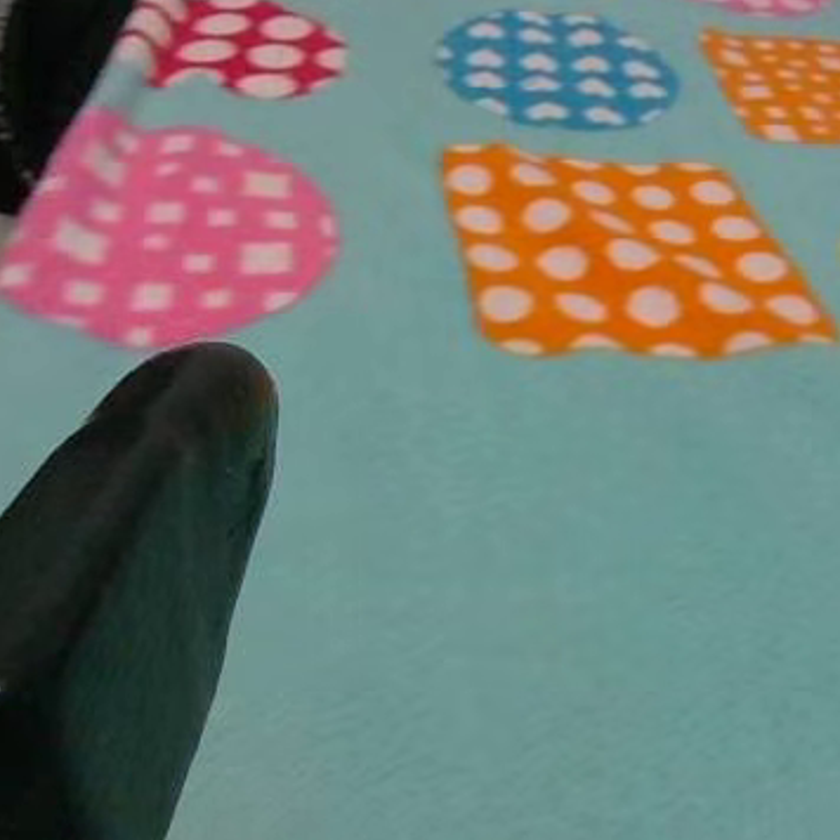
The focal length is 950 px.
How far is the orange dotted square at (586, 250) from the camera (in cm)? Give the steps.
True size ≈ 13.7 cm
Edges: (462, 249), (785, 254)
Apparent size = √((785 − 462)² + (254 − 249)²) = 323 px
Depth = focal length × true size / apparent size = 950 × 13.7 / 323 = 40.3 cm
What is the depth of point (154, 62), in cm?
45.1
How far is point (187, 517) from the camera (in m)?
0.077
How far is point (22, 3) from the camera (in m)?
0.923
